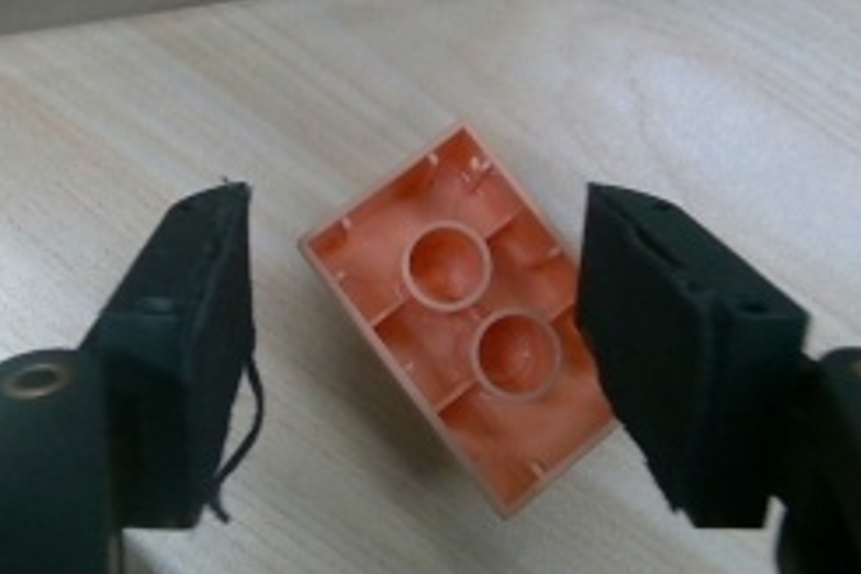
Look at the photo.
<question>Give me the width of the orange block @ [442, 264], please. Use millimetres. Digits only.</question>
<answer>32</answer>
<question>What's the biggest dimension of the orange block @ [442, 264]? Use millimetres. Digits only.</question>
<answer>47</answer>
